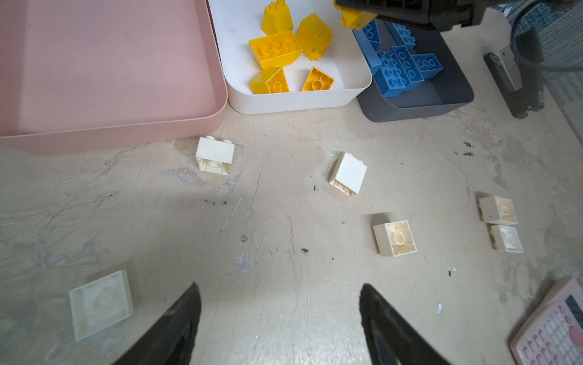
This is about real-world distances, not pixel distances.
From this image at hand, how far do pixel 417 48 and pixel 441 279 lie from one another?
363mm

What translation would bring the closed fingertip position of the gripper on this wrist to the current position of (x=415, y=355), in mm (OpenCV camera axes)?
(40, -3, -36)

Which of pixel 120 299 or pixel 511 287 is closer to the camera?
pixel 120 299

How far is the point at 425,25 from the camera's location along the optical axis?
5.76 inches

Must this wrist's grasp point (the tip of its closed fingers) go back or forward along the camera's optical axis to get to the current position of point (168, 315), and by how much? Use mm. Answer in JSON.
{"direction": "back", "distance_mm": 21}

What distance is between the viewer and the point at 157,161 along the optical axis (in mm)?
199

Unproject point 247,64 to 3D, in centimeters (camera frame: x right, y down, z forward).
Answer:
(-4.2, -13.4, 26.4)

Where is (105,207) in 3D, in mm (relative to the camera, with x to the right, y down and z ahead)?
(-151, 25, 176)

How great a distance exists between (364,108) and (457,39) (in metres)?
0.359

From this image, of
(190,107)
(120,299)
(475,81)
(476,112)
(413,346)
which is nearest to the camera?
(413,346)

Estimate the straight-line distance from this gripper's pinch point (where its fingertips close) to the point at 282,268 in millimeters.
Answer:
108

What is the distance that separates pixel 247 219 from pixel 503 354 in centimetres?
32.0

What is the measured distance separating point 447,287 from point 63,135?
1.304 ft

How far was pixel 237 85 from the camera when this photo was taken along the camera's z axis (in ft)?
0.820

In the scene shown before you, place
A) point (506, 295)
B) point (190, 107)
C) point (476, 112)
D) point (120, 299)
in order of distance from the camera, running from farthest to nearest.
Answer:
point (476, 112)
point (506, 295)
point (190, 107)
point (120, 299)

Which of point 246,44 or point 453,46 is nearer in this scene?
point 246,44

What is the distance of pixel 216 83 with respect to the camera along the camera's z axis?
0.226 m

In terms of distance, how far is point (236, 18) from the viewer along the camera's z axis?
285mm

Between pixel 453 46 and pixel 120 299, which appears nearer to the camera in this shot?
pixel 120 299

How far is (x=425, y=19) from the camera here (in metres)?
0.142

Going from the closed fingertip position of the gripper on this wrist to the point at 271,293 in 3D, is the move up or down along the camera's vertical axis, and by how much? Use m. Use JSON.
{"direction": "down", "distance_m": 0.050}

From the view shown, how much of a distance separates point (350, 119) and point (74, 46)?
1.067ft

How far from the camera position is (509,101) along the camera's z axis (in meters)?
0.406

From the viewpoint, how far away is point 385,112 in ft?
0.872

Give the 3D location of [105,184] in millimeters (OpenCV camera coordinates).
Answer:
(-155, 7, 182)

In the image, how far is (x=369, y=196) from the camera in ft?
0.822

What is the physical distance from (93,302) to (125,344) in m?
0.039
